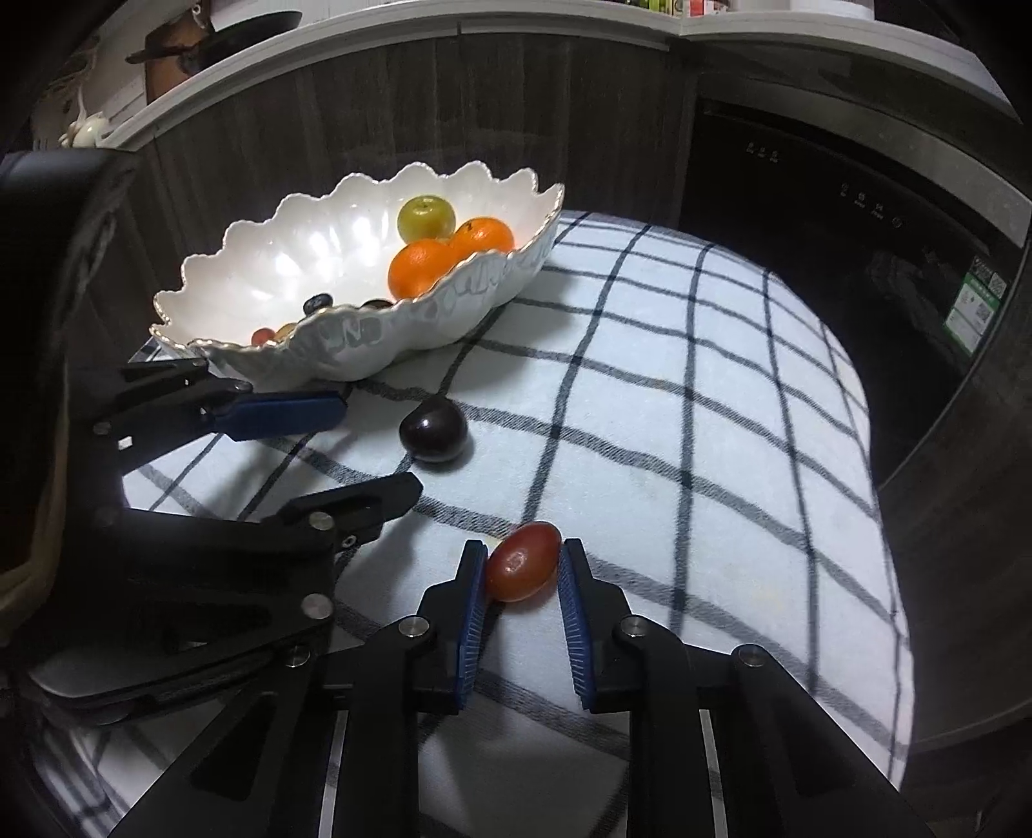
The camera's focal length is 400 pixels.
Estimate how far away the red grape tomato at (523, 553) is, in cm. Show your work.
Actual size ≈ 2.6 cm
Opposite edges: (514, 603), (530, 522)
Size in pixels = √((530 - 514)² + (603 - 522)²) = 83 px
Distance = focal length · actual size / size in pixels = 400 · 2.6 / 83 = 12.5 cm
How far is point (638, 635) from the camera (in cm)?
7.5
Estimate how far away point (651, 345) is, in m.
0.21
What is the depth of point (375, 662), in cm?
6.5
